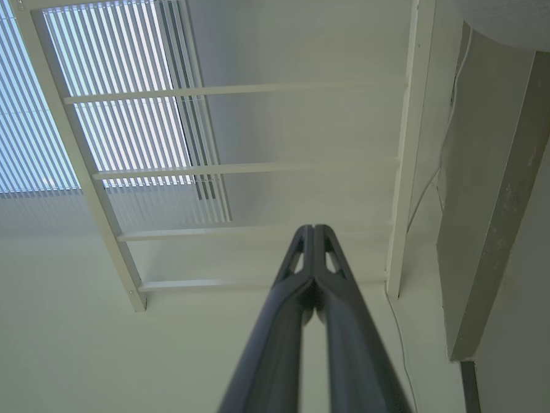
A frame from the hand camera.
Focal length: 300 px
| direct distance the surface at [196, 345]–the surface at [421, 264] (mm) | 787 |
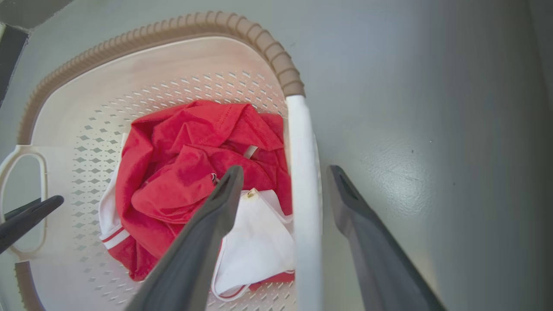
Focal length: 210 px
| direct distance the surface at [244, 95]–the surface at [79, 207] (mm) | 227 |
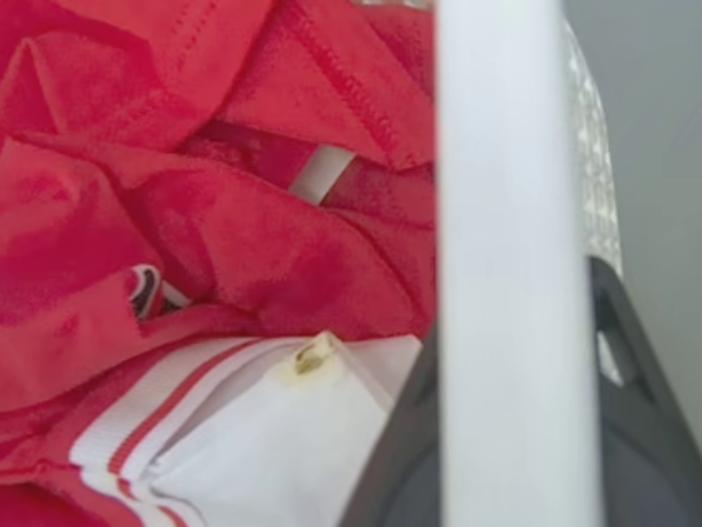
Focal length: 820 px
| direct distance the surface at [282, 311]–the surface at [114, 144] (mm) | 50 |
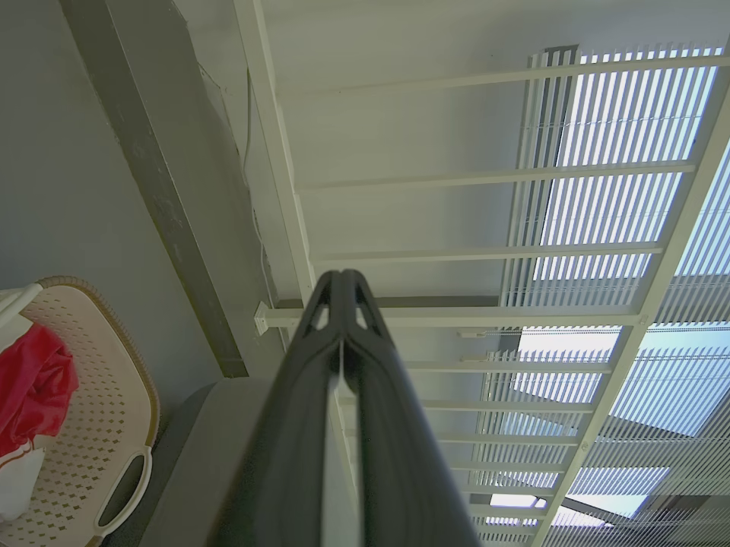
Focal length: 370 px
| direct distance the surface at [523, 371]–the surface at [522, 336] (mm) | 100 |
